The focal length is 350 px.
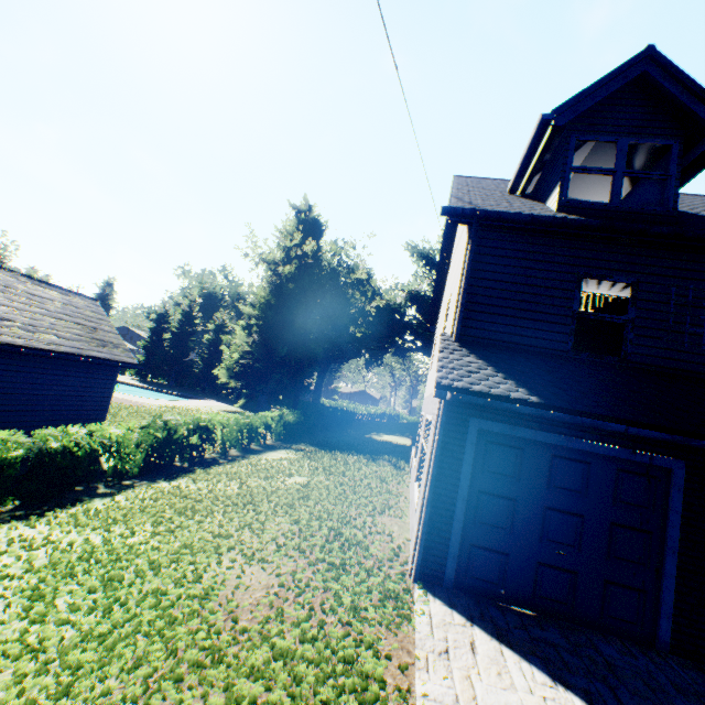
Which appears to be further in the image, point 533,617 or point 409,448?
point 409,448

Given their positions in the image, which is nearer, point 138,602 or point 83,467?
point 138,602

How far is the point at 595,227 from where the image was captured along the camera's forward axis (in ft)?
20.7

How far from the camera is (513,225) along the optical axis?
6.79 metres

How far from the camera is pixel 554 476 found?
20.4 feet

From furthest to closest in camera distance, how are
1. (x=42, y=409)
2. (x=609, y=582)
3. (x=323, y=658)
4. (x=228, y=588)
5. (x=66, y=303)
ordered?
1. (x=66, y=303)
2. (x=42, y=409)
3. (x=609, y=582)
4. (x=228, y=588)
5. (x=323, y=658)

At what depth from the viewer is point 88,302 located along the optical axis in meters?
14.5

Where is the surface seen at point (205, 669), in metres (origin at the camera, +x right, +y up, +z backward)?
(-1.66, -3.57, -3.97)

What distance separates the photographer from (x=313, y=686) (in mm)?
3451

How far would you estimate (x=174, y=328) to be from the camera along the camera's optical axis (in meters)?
51.5

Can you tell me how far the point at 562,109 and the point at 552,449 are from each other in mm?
6414

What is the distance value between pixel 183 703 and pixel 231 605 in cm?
163

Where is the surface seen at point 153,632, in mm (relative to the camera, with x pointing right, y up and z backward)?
(-2472, -3486, -4383)

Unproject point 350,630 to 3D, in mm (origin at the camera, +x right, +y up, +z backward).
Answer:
(-21, -3551, -4500)

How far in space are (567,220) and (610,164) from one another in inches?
151

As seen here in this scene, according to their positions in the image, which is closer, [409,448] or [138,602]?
[138,602]

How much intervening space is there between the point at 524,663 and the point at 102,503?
355 inches

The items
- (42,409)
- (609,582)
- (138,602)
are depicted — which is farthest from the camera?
(42,409)

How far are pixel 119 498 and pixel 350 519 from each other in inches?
232

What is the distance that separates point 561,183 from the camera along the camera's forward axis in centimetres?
714

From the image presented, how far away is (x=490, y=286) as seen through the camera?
22.5ft

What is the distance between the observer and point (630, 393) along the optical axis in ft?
18.2

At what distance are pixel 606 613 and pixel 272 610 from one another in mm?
5404
